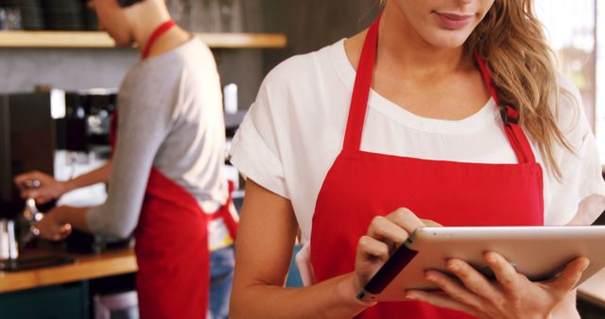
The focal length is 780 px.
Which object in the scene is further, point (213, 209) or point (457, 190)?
point (213, 209)

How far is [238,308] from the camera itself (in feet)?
3.97

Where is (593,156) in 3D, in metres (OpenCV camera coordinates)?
(0.47, -0.01, 1.26)

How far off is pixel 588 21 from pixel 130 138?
1.54 metres

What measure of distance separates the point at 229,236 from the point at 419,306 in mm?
1393

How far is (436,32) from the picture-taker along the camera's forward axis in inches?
44.6

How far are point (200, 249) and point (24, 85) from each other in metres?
1.63

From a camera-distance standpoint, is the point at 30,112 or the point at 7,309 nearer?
the point at 7,309

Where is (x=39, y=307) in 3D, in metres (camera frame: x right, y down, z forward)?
(-0.86, 0.49, 2.55)

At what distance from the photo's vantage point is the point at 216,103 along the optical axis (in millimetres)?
2389

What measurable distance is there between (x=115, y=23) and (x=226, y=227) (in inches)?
28.8

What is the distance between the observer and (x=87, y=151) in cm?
342

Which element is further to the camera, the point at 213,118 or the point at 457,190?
the point at 213,118

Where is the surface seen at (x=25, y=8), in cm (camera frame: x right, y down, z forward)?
(-117, -64, 326)

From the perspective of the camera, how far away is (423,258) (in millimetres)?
899

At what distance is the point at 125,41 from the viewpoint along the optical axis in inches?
95.9

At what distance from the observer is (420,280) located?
0.98m

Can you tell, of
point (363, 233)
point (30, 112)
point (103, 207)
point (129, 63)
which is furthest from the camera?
point (129, 63)

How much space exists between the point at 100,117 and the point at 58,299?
1.11 meters

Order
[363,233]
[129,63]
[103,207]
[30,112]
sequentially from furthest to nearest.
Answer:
[129,63] > [30,112] > [103,207] > [363,233]

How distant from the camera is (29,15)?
10.7 ft

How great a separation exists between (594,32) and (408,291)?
186 cm

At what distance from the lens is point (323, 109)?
121cm
